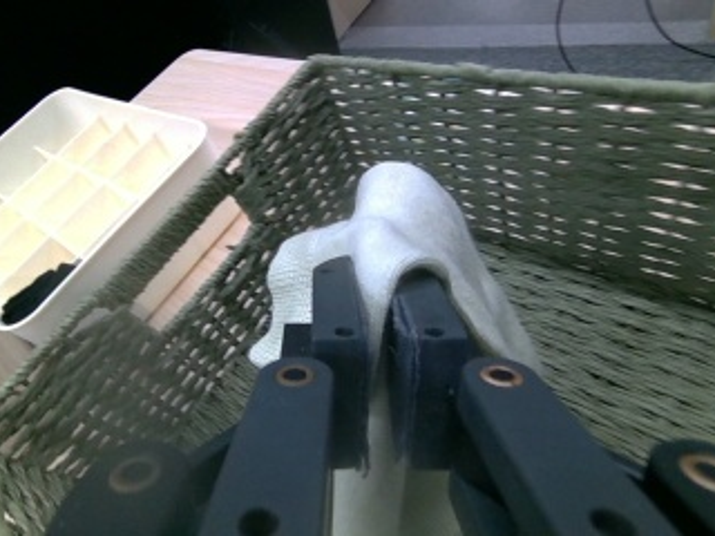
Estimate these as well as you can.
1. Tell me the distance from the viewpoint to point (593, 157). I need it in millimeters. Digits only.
220
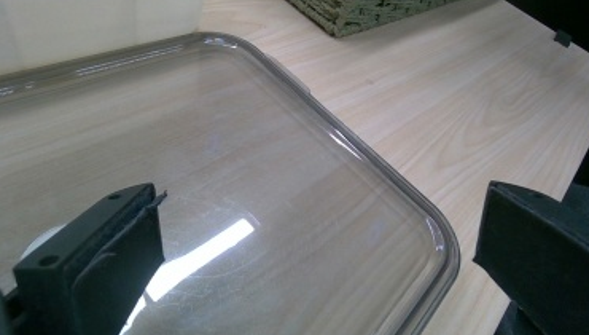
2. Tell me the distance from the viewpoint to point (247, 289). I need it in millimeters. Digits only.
136
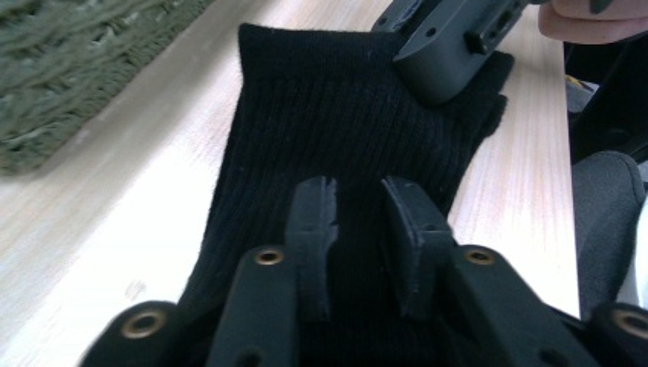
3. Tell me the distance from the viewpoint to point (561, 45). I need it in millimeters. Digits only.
226
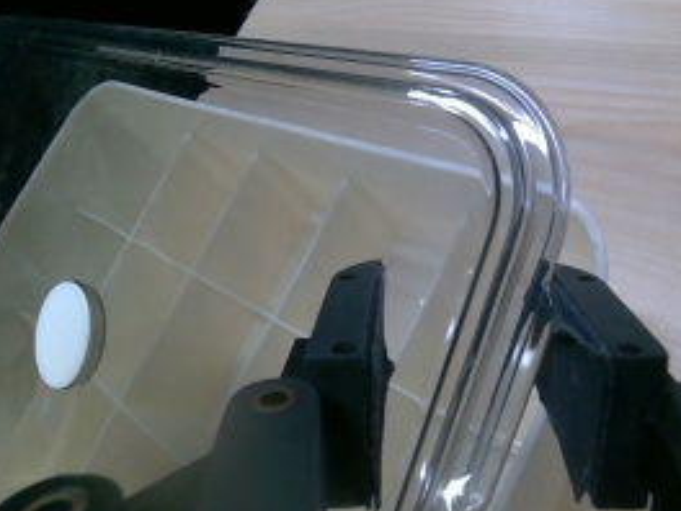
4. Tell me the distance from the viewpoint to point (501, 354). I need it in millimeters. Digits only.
99
